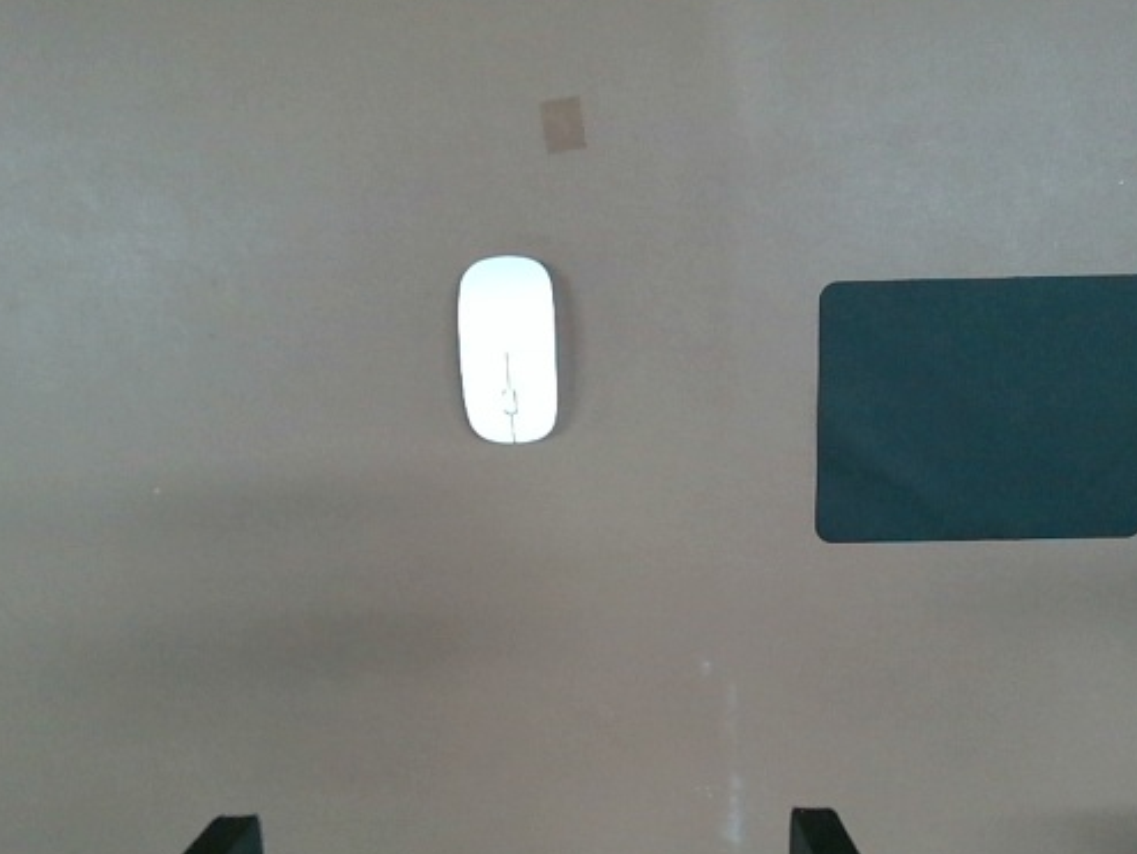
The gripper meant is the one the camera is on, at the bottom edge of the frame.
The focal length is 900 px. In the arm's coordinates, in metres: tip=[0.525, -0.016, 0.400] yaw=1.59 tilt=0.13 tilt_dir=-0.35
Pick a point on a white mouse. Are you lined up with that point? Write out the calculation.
White mouse: at (505, 295)
Where the gripper would land: (601, 455)
Gap right in the picture ≈ -0.055 m
Gap up in the picture ≈ 0.100 m
Picture right, in the arm's axes = (cos(yaw), sin(yaw)) = (cos(1.59), sin(1.59)) = (-0.019, 1.000)
Picture up, in the arm's axes = (-sin(yaw), cos(yaw)) = (-1.000, -0.019)
Move = gap right · picture right + gap up · picture up = -0.055 · (-0.019, 1.000) + 0.100 · (-1.000, -0.019) = (-0.099, -0.057) m
Target = tip + move = (0.525, -0.016) + (-0.099, -0.057) = (0.426, -0.073) m
Distance to move = √((-0.099)² + (-0.057)²) = 0.114 m
Lined up (within 0.02 m)? 0.114 ≥ 0.02, so no
